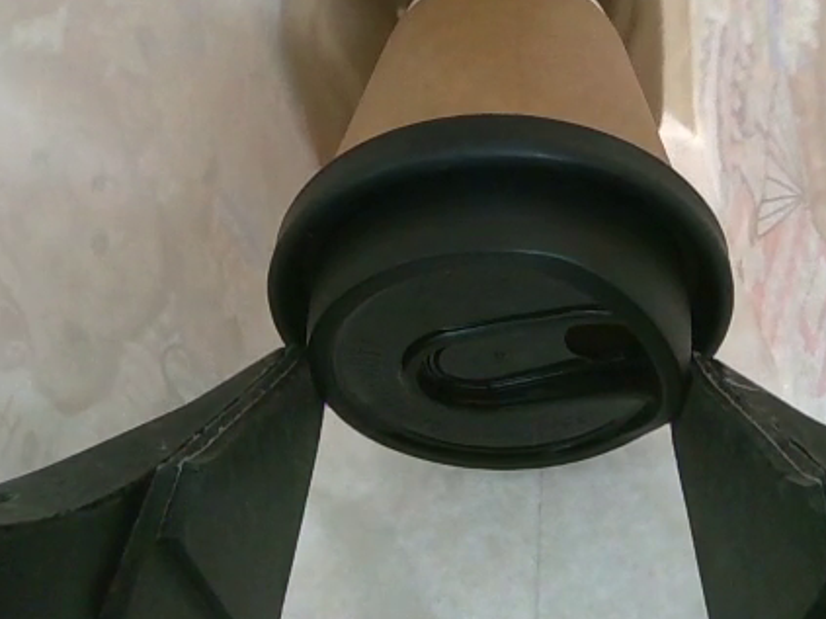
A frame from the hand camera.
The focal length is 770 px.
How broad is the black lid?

85 mm

